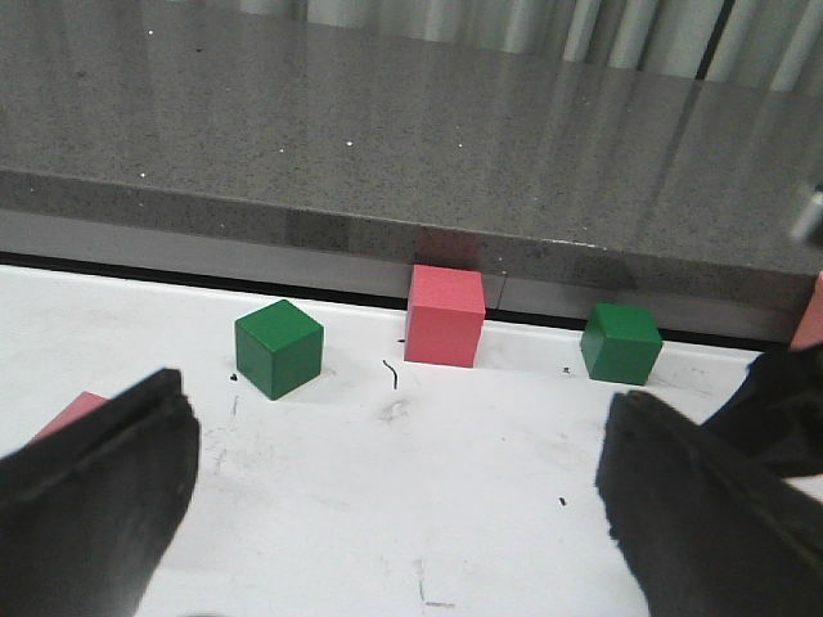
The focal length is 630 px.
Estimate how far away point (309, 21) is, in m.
1.081
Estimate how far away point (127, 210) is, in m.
0.542
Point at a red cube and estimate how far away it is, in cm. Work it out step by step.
Position in the image: (446, 301)
Edges: (440, 364), (450, 269)
Size in pixels = sqrt((450 - 440)**2 + (364 - 269)**2) = 96 px
Physical size ~ 8.1 cm
Distance from the camera = focal length * physical size / size in pixels = 630 * 8.1 / 96 = 53.2 cm
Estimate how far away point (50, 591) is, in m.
0.069
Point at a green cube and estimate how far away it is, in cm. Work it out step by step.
Position in the image: (278, 341)
Edges: (238, 369), (319, 324)
Size in pixels = sqrt((319 - 238)**2 + (369 - 324)**2) = 93 px
Physical size ~ 7.4 cm
Distance from the camera = focal length * physical size / size in pixels = 630 * 7.4 / 93 = 50.1 cm
